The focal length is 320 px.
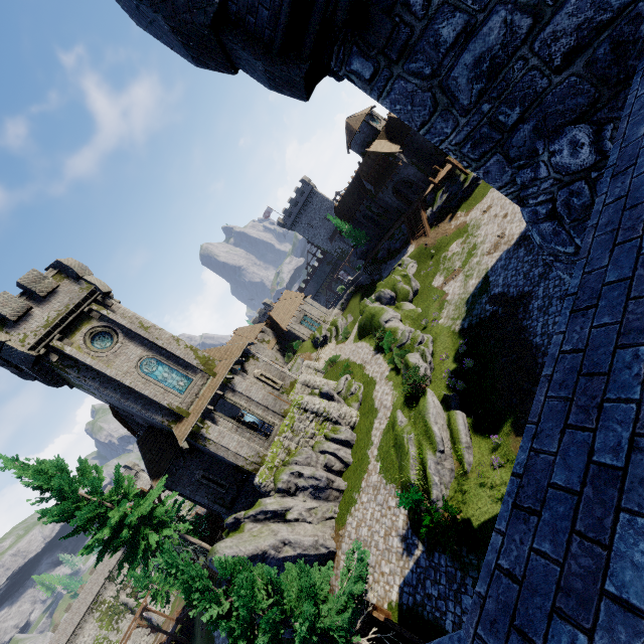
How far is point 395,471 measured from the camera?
17.8m

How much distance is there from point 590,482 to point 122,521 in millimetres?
23836

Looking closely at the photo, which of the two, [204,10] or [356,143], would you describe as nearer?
[204,10]

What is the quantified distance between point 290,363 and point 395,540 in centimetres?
3314

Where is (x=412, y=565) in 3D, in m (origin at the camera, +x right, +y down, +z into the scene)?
(4.05, 10.93, 14.48)

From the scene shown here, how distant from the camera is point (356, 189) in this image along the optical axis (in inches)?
1998

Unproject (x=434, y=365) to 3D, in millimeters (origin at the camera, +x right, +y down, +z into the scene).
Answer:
(8096, 3158, 23234)

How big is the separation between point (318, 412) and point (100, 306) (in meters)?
17.8

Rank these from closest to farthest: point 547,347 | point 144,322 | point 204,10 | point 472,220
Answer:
point 204,10
point 547,347
point 144,322
point 472,220

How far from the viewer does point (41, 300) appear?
71.6 ft

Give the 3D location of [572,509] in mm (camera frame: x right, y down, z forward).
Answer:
(1396, 1048, 1798)

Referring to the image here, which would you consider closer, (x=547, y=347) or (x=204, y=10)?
(x=204, y=10)

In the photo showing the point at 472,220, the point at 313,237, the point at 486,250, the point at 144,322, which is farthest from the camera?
the point at 313,237

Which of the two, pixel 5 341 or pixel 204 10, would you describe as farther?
pixel 5 341

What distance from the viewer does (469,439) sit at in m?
16.6

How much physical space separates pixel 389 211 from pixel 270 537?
45.8 meters

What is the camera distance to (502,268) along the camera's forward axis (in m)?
23.3

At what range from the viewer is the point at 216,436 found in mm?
22781

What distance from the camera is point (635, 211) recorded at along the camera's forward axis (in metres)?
2.53

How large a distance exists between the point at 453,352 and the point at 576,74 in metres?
20.8

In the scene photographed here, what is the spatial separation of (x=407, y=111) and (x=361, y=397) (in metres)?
24.4

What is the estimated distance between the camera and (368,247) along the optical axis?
5347 centimetres

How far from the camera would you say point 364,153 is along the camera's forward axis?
4562 centimetres
